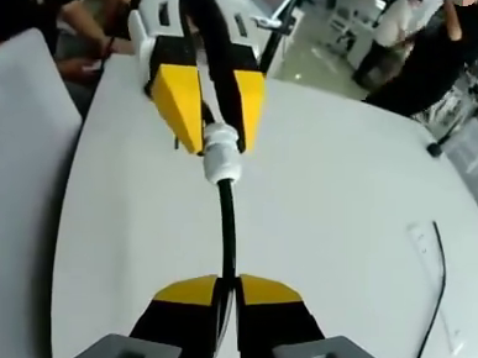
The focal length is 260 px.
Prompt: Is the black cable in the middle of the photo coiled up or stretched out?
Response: The cable is stretched out nearly straight.

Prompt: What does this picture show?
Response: Two grippers with yellow and black fingers hold a black cable with a white fitting above a white table, with people in the background.

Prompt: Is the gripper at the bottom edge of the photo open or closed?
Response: Closed on a black cable

